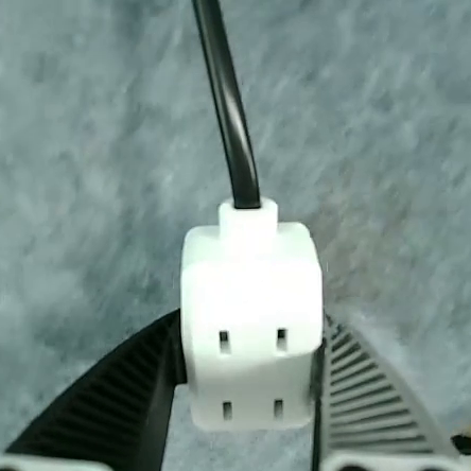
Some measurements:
**Question:** If y grows downward from the top of the photo, does the white socket block at (251, 271) have a bigger y than the grey felt?
**Answer:** yes

**Question:** A hand reaching in from which edge of the photo is less likely to knock the grey felt, right or left?
**Answer:** right

**Question:** Going to the grey felt after the white socket block at (251, 271), would the gripper head left or right?
**Answer:** left

